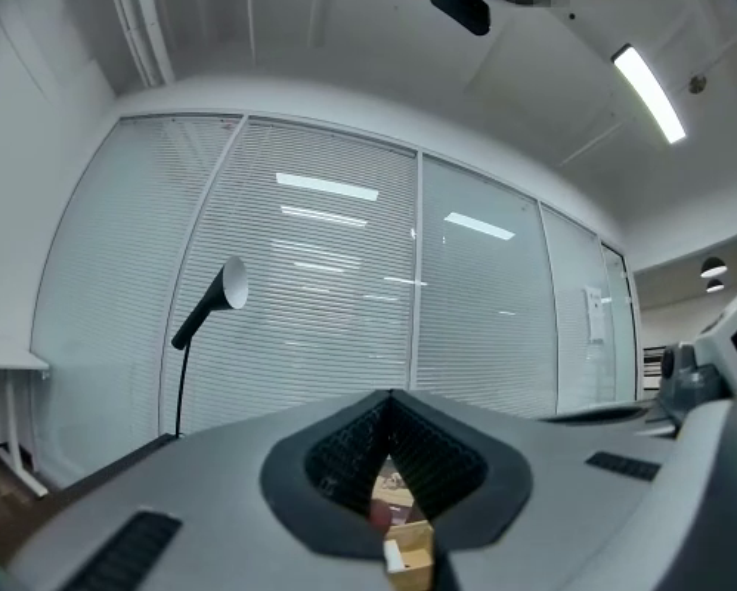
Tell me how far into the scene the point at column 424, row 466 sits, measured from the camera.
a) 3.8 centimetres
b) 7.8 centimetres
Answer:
b)
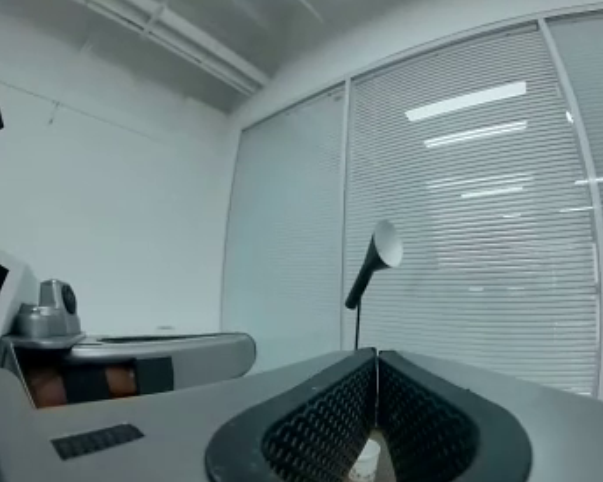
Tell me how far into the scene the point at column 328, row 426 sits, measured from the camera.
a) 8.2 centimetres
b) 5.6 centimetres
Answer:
a)
